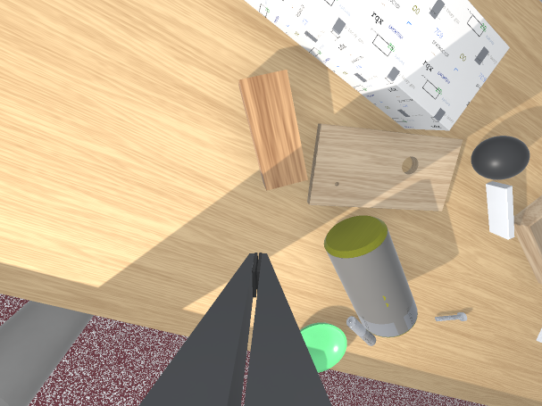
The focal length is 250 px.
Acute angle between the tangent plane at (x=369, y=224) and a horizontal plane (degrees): 90
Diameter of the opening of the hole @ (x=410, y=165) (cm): 2.0
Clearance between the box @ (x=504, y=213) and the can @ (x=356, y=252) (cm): 14.3
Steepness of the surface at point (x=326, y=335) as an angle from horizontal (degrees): 2
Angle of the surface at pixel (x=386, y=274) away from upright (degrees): 80
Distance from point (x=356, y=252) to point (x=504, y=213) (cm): 21.2
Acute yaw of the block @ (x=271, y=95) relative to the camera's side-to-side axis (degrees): 77
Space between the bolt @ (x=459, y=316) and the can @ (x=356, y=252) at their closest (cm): 9.7
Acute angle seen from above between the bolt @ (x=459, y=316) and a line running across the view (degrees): 2
